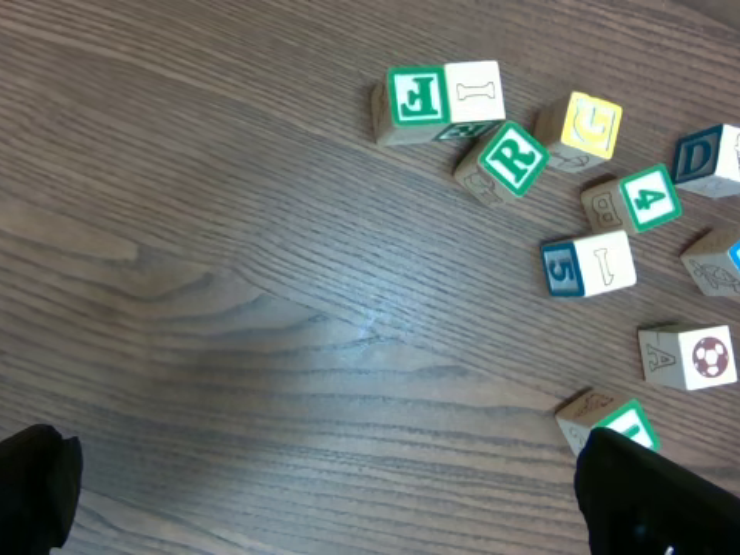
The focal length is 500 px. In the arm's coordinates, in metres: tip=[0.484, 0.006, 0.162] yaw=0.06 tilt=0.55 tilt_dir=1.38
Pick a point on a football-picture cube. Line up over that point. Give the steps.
Football-picture cube: pixel (708, 356)
Spot straight below the gripper: (258, 366)
Gap right in the image ~ 0.233 m
Gap up in the image ~ 0.006 m
Image right, in the arm's axes = (cos(yaw), sin(yaw)) = (cos(0.06), sin(0.06)) = (0.998, 0.060)
Image up, in the arm's axes = (-sin(yaw), cos(yaw)) = (-0.060, 0.998)
Move = gap right * image right + gap up * image up = 0.233 * (0.998, 0.060) + 0.006 * (-0.060, 0.998) = (0.232, 0.020) m
Goal = tip + move = (0.484, 0.006) + (0.232, 0.020) = (0.716, 0.026) m
Length of the move = sqrt(0.232**2 + 0.020**2) = 0.233 m
Lined up already (within 0.02 m)? 0.233 >= 0.02, so no
